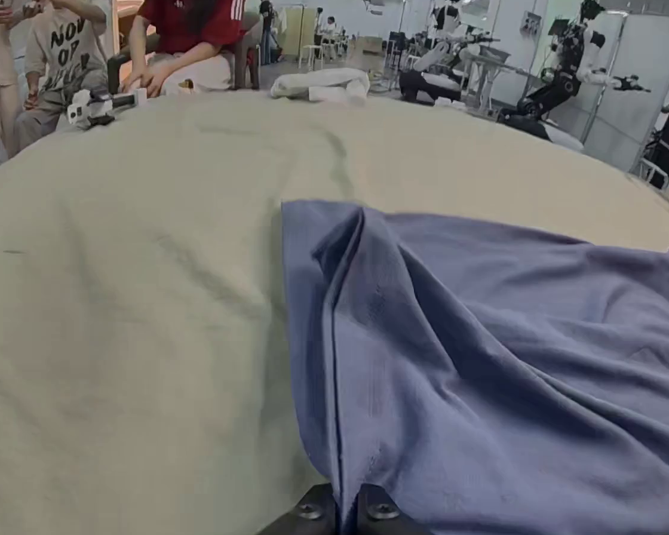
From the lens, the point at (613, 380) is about 15.8 centimeters away.
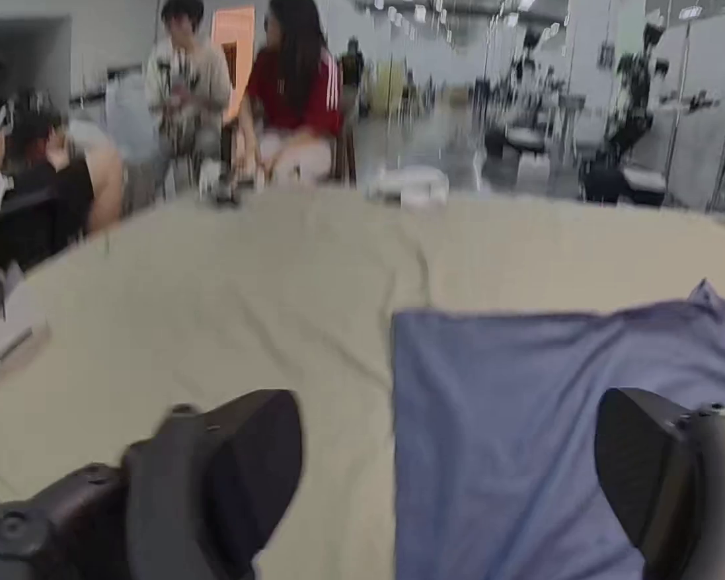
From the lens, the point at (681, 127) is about 233.8 centimeters away.
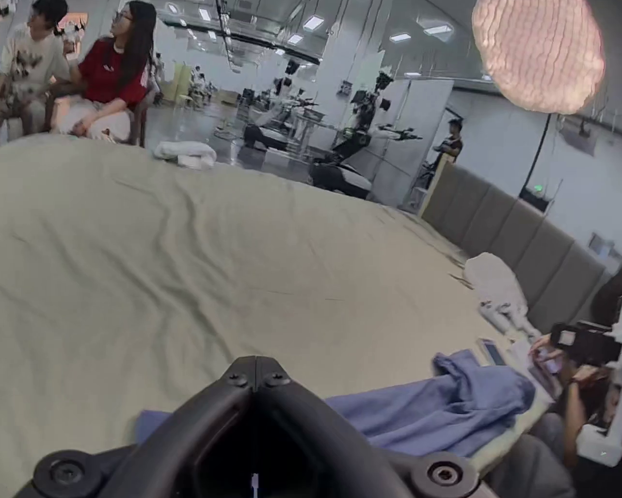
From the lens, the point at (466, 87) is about 671.5 centimeters away.
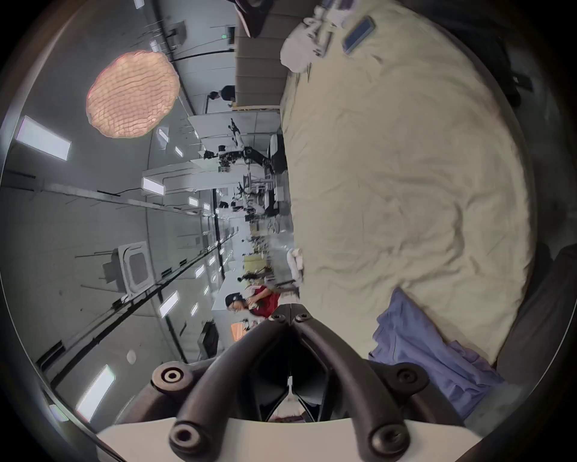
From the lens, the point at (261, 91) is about 95.9 centimeters away.
